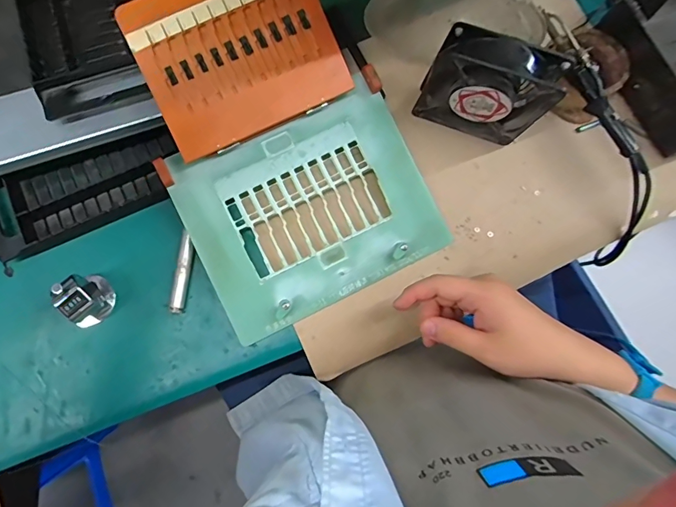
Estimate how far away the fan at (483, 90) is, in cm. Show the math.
Edge pixels: (435, 58), (561, 100)
True size ~ 14.2 cm
Apparent size = sqrt((561 - 435)**2 + (100 - 58)**2) = 133 px
Focal length ~ 420 px
Distance from the camera = focal length * true size / apparent size = 420 * 14.2 / 133 = 44.8 cm
